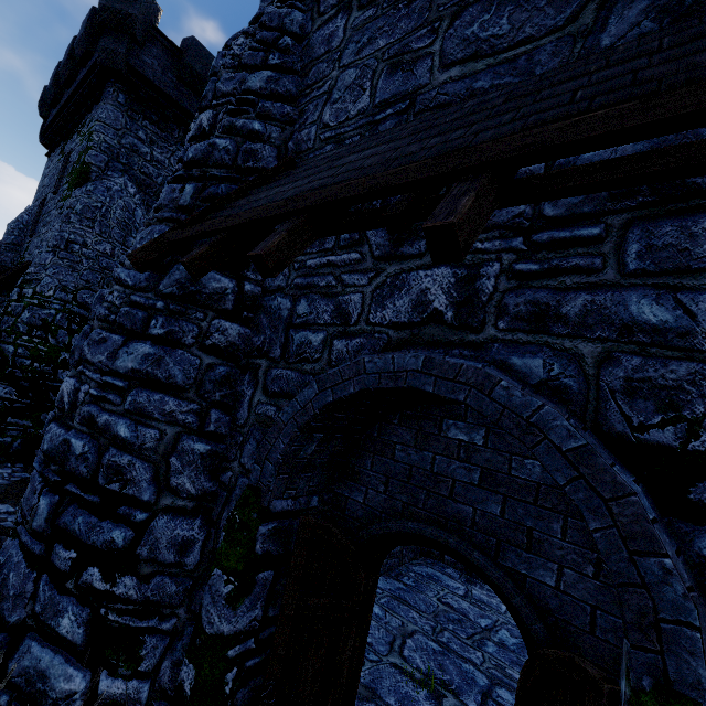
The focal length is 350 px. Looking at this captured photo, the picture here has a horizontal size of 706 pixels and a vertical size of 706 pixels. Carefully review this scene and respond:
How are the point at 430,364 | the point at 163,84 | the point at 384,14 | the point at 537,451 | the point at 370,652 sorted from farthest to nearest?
the point at 163,84 → the point at 370,652 → the point at 384,14 → the point at 430,364 → the point at 537,451

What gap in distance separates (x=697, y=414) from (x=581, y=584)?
1.70m

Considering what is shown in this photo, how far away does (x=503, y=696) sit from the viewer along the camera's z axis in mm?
5438

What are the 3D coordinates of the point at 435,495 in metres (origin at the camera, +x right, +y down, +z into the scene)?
(0.82, 1.42, 3.51)

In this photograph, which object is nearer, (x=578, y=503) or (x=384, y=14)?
(x=578, y=503)

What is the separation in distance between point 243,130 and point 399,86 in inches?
88.8

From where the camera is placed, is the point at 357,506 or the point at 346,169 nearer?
the point at 346,169

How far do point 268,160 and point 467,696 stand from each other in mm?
8150

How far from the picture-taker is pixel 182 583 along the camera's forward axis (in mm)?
3656

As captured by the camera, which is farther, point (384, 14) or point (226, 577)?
point (384, 14)

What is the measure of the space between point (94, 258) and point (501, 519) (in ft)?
48.9

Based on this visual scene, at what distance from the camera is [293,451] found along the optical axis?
138 inches

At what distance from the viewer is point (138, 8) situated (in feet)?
42.1

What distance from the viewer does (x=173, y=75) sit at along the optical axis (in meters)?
14.5

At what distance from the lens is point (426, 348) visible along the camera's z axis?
2.81m

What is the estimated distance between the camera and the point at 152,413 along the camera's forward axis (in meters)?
3.93

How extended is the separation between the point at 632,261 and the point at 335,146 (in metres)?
3.32

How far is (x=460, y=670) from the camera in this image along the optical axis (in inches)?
229

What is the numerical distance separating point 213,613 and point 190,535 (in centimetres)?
82

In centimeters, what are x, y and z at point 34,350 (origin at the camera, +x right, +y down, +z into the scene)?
(-1016, -9, 1127)

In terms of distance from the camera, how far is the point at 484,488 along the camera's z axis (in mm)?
3250

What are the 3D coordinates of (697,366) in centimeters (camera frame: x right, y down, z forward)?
(180, 7, 184)

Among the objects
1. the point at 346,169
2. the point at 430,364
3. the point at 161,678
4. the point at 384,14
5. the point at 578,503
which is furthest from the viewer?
the point at 384,14
